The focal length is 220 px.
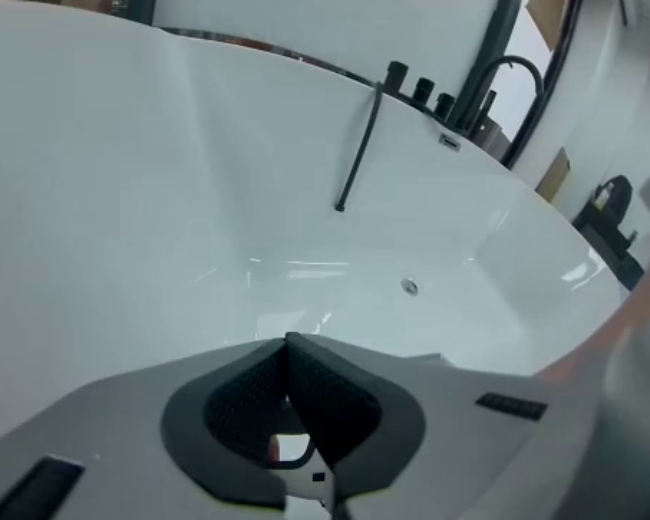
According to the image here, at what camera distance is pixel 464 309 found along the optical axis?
2.450 feet

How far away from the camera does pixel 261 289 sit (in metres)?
0.485

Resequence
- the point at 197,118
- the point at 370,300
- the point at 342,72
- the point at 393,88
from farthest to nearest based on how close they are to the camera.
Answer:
the point at 342,72 → the point at 370,300 → the point at 393,88 → the point at 197,118

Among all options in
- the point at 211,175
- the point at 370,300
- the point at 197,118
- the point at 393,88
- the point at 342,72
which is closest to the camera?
the point at 197,118

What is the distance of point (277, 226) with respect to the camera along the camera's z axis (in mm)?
485

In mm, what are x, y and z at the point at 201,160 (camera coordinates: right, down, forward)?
(-212, -174, 314)

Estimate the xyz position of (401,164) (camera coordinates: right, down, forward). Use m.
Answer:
(0.204, -0.242, 0.531)

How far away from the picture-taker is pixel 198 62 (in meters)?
0.227

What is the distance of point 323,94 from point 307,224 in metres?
0.290

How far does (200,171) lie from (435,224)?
2.396ft

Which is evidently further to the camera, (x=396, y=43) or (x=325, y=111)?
(x=396, y=43)

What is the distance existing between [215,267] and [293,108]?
351 millimetres

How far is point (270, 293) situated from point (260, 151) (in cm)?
31.2

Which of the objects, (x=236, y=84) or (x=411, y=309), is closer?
(x=236, y=84)

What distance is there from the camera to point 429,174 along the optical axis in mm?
595

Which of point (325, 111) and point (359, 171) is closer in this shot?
point (325, 111)

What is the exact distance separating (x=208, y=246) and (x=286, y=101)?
0.316 m

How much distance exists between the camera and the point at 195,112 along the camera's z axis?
26.8cm

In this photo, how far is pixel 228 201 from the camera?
396mm

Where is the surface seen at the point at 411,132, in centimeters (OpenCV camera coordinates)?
(22.9, -31.2, 49.1)

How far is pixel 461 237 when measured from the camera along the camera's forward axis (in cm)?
85.7

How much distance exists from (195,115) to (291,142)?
0.189 m

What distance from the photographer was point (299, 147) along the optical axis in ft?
1.308
